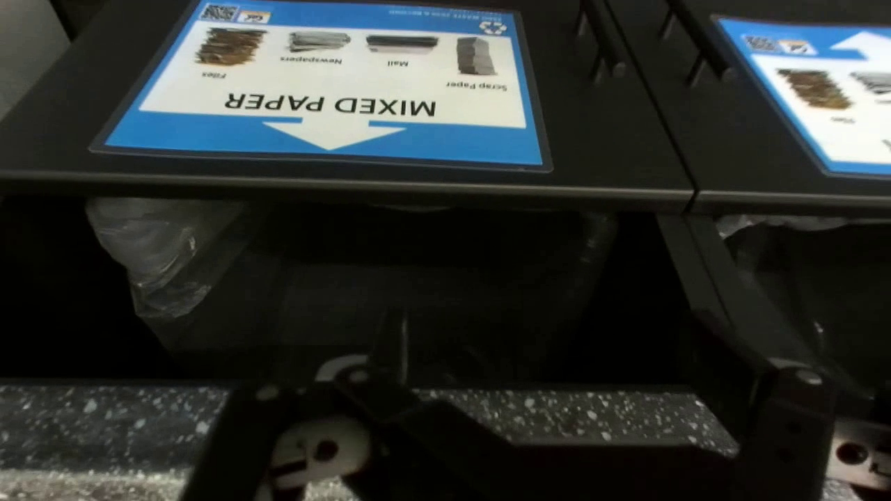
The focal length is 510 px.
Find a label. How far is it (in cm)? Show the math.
Position in the image: (286, 78)
Edges: (149, 74), (534, 90)
Size in pixels = √((534 − 149)² + (90 − 74)²) = 385 px
Physical size ≈ 28.4 cm
Distance = focal length × physical size ÷ size in pixels = 510 × 28.4 ÷ 385 = 37.6 cm
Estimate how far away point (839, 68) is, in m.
0.45
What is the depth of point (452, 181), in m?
0.32
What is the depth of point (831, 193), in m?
0.34
